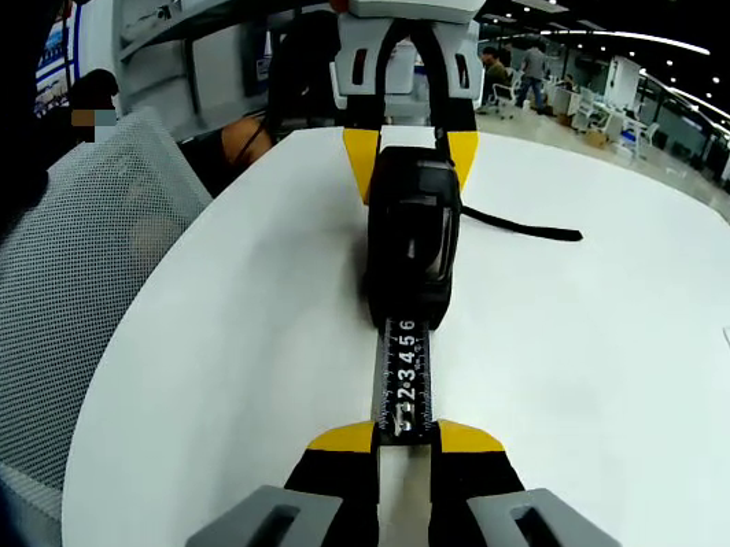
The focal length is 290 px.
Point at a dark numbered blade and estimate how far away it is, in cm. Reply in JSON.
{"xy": [405, 416], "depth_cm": 11.6}
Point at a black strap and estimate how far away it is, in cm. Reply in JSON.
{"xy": [545, 232], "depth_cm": 24.6}
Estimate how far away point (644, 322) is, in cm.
17.7
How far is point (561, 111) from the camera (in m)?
3.72
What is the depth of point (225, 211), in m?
0.26
